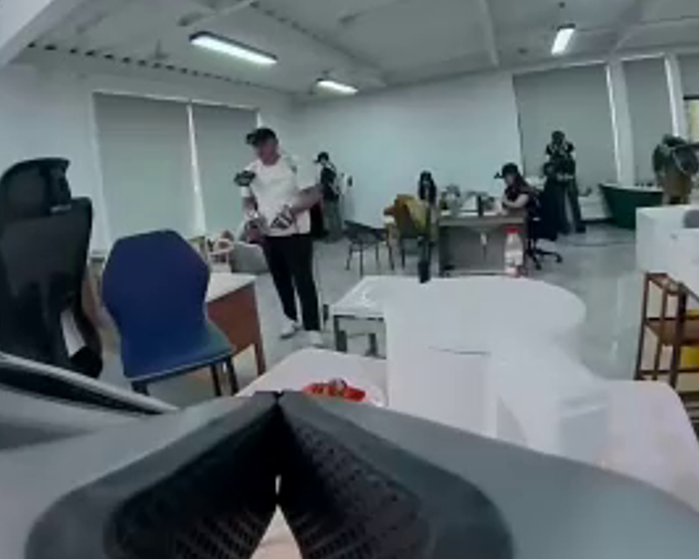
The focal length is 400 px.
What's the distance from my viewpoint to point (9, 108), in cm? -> 261.7
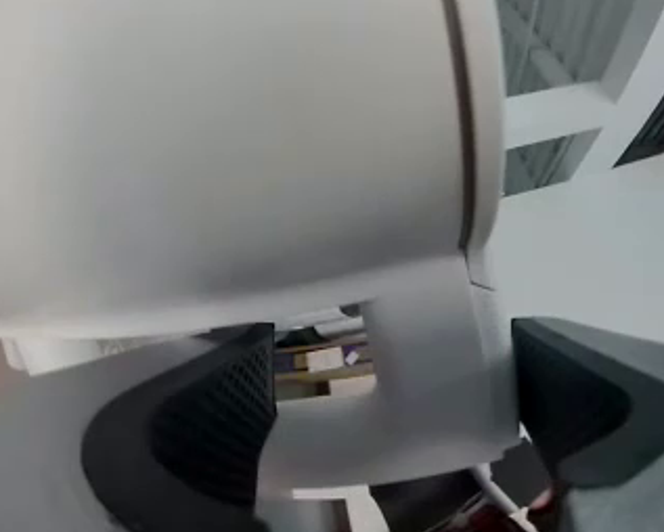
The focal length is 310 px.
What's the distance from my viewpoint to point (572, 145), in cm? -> 190.7
